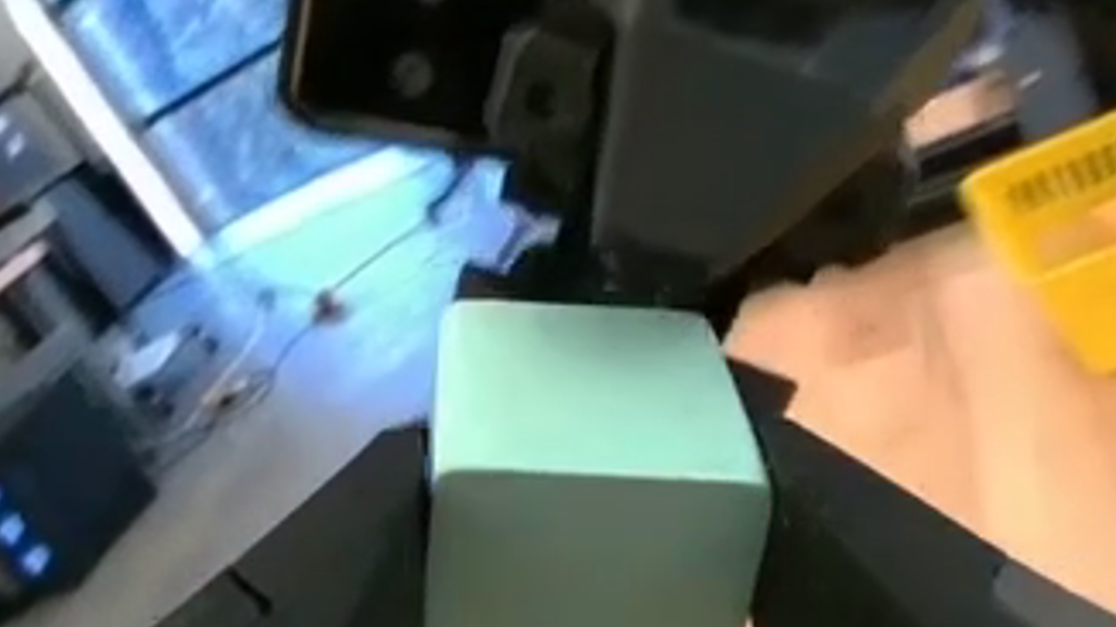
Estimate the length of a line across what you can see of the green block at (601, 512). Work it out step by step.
True size ~ 2.8 cm
Edges: (433, 506), (768, 518)
Size in pixels = sqrt((768 - 433)**2 + (518 - 506)**2) = 335 px
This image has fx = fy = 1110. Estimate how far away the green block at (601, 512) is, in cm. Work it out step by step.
Depth = focal length * true size / size in pixels = 1110 * 2.8 / 335 = 9.3 cm
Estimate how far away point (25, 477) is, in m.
3.253
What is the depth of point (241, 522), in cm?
299.8
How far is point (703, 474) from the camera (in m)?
0.092
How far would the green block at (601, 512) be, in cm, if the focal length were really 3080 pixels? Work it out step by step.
Depth = focal length * true size / size in pixels = 3080 * 2.8 / 335 = 25.7 cm
